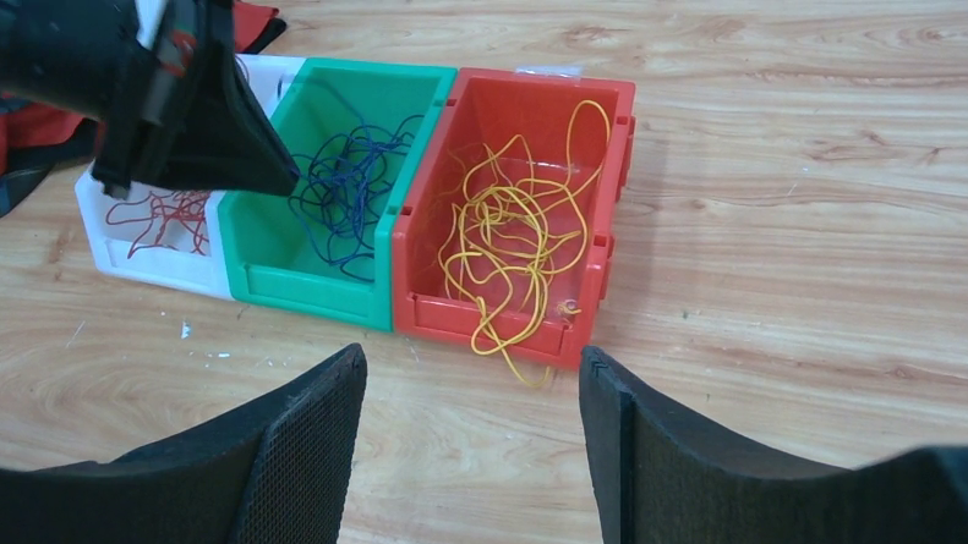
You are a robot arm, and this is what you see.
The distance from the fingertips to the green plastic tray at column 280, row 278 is 23.6 centimetres.
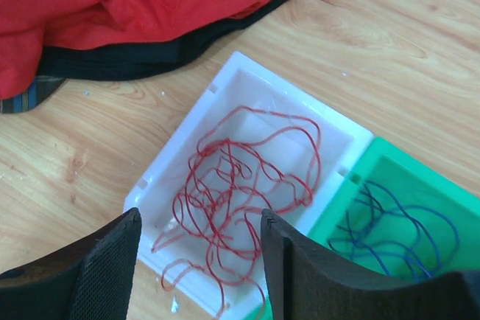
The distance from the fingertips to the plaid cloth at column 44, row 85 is 26.8 centimetres.
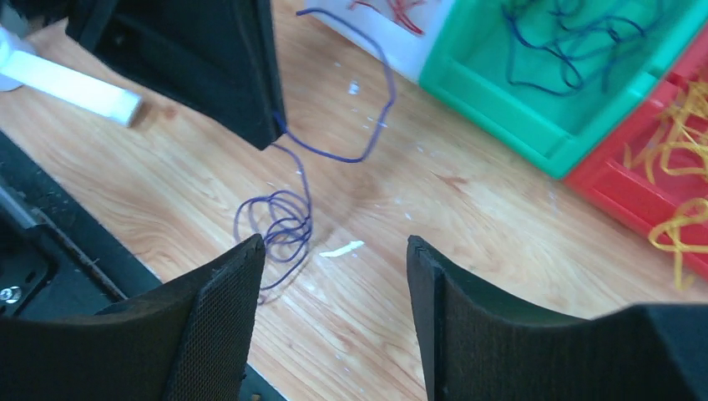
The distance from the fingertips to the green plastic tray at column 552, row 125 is 17.1 centimetres.
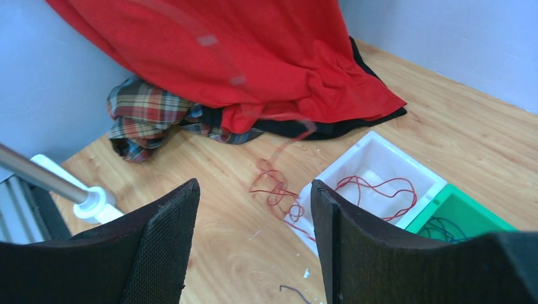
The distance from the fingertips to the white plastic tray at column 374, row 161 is 32.8 centimetres.
